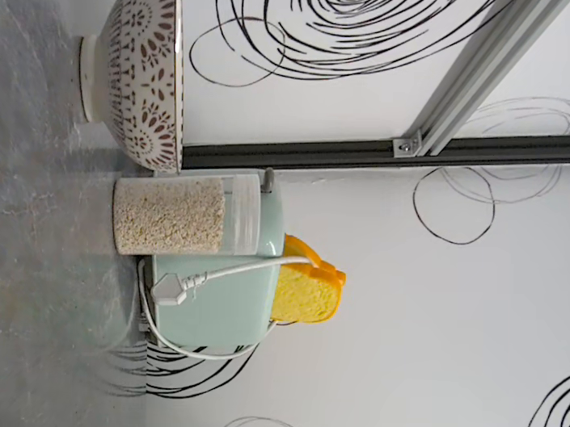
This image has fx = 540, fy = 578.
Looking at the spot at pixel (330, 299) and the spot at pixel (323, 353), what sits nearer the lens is the spot at pixel (330, 299).
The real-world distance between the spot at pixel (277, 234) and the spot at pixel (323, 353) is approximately 0.29 meters.
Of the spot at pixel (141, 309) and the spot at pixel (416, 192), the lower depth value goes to the spot at pixel (141, 309).
